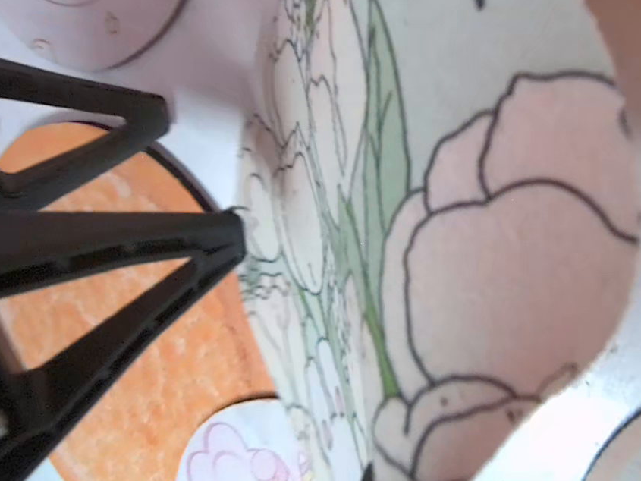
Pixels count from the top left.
Q1. Checking: how far is the floral coaster at (454, 176) from my camera right now?
A1. about 70mm

Q2. How far do you reckon the spot at (462, 473) is from the floral coaster at (454, 176)?
A2. about 38mm

Q3. Pick the farther one: the spot at (68, 237) or the spot at (397, 249).
A3. the spot at (68, 237)

Q4. How far into the scene is the spot at (297, 474), counting from the camera?
A4. about 230mm

Q5. If I'm looking through this camera, how far away is the spot at (114, 156)?
A5. about 218mm

Q6. How far is the spot at (180, 85) from me, looking through this camera?
A6. about 212mm

